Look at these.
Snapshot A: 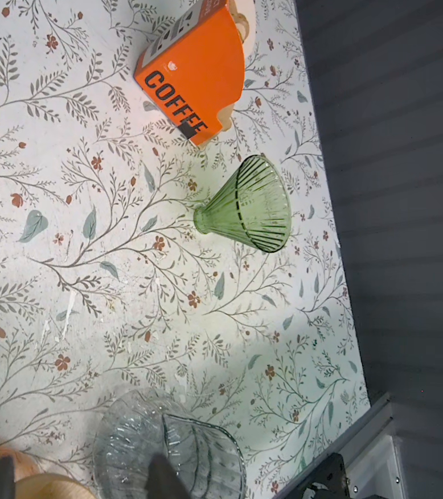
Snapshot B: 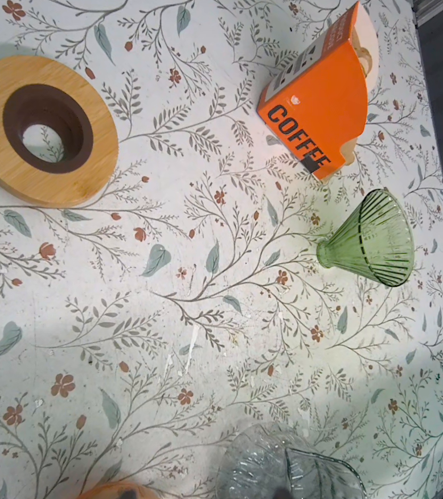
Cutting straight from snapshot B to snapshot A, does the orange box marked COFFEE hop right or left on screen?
left

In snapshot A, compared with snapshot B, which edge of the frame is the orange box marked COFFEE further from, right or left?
right

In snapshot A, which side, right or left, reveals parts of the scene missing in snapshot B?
right

